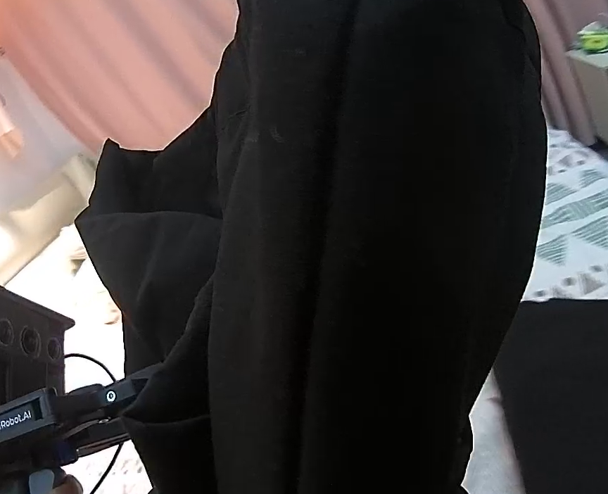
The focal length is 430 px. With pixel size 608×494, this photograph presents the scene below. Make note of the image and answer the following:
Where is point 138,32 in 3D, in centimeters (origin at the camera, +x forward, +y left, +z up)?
(163.5, 68.6, 91.6)

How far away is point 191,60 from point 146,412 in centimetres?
186.5

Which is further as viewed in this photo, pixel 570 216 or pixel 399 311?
pixel 570 216

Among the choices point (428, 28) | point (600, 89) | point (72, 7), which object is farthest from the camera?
point (72, 7)

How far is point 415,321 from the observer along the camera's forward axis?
6.0cm

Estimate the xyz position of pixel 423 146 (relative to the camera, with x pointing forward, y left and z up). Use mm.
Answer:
(57, -16, 14)

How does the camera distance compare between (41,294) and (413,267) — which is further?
(41,294)

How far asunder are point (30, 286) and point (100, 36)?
1.129 metres

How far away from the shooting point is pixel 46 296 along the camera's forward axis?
165.5 cm

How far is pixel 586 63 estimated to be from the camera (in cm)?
115.8

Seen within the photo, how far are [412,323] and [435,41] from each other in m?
0.040

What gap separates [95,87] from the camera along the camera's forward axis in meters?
1.783

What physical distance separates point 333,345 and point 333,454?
17mm

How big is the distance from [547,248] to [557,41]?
1.264m

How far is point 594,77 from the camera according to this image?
3.814 feet

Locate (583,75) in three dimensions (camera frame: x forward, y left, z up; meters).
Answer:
(1.200, -0.923, 0.595)

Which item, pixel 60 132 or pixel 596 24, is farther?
pixel 60 132

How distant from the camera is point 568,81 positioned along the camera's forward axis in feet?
4.510

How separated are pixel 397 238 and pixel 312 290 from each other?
0.044ft

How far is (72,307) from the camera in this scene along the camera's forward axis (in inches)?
57.77

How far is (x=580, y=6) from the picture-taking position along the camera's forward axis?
134.7cm

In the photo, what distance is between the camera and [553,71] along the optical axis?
136.7cm

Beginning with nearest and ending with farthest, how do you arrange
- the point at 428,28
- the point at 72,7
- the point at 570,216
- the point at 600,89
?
the point at 428,28, the point at 570,216, the point at 600,89, the point at 72,7
